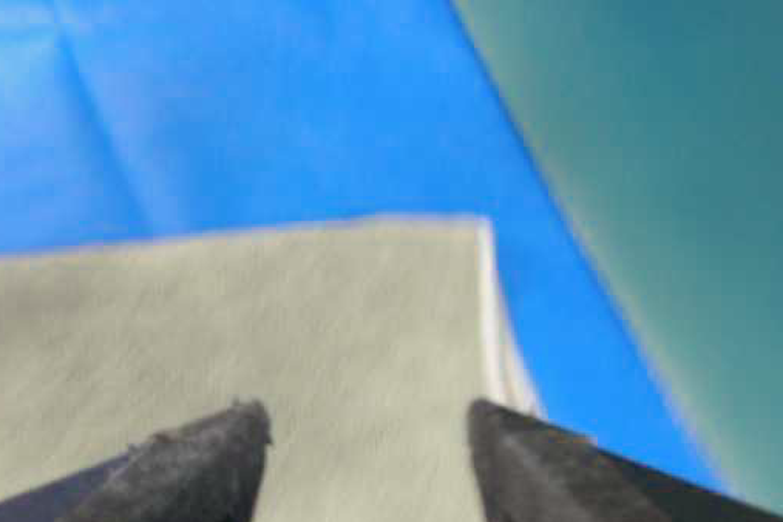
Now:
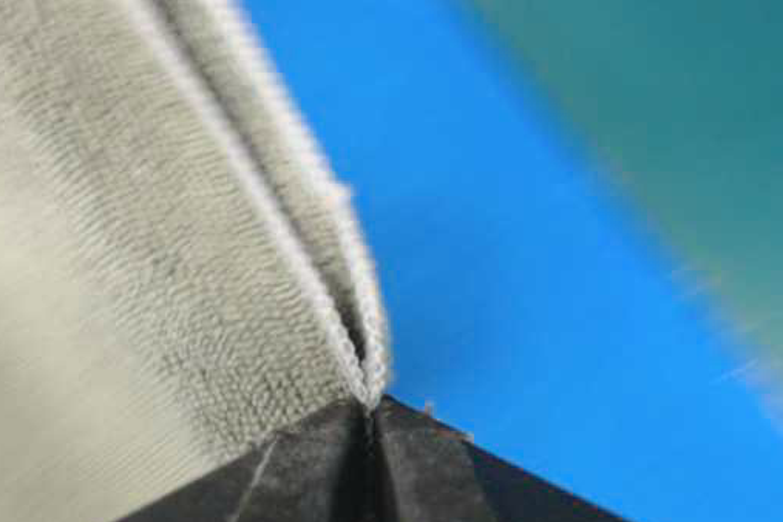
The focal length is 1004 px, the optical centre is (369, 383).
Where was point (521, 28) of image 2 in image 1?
[644, 296]
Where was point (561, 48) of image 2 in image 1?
[677, 319]
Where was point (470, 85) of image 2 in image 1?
[595, 337]
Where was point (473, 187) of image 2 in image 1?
[589, 425]
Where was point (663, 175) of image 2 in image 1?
[754, 440]
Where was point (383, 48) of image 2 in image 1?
[526, 296]
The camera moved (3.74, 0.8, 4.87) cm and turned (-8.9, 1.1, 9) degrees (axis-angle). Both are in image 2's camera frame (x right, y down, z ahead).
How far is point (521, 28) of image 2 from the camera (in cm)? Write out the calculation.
Same point in image 1: (644, 296)
Lens distortion: small
With the camera's turn undone = (644, 296) rotated by (8.9, -1.1, -9) degrees = (601, 95)
Parallax in x = 601 - 521 = 80 px
Pixels from centre = 601 - 369 = 232 px
Depth = (focal length * move right - pixels from centre * move ahead) / parallax = (1004 * 3.74 - 232 * 4.87) / 80 = (3754.96 - 1129.84) / 80 = 2625.12 / 80 = 32.8 cm
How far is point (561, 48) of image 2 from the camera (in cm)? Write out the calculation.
Same point in image 1: (677, 319)
Lens distortion: small
With the camera's turn undone = (677, 319) rotated by (8.9, -1.1, -9) degrees = (637, 114)
Parallax in x = 637 - 561 = 76 px
Pixels from centre = 637 - 369 = 268 px
Depth = (focal length * move right - pixels from centre * move ahead) / parallax = (1004 * 3.74 - 268 * 4.87) / 76 = (3754.96 - 1305.16) / 76 = 2449.8 / 76 = 32.2 cm
